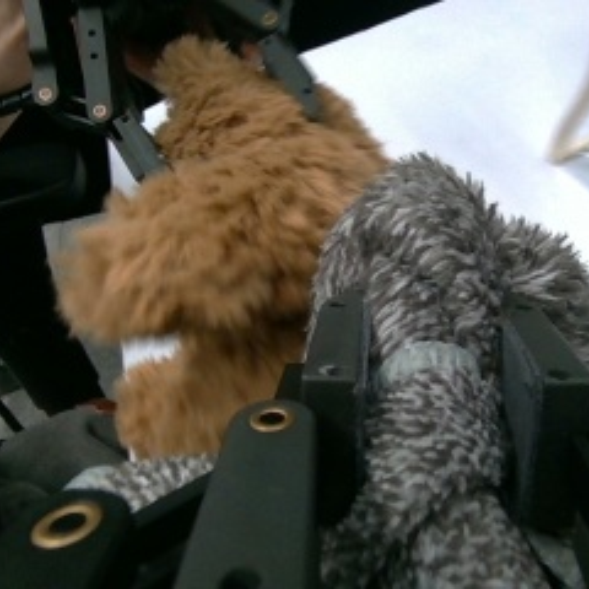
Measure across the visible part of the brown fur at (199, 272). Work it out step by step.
Actual size ~ 15.5 cm
Opposite edges: (121, 433), (286, 93)
Size in pixels = sqrt((286 - 121)**2 + (433 - 93)**2) = 378 px
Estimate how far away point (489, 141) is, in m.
0.376
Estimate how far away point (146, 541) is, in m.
0.061
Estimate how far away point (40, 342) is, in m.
0.494
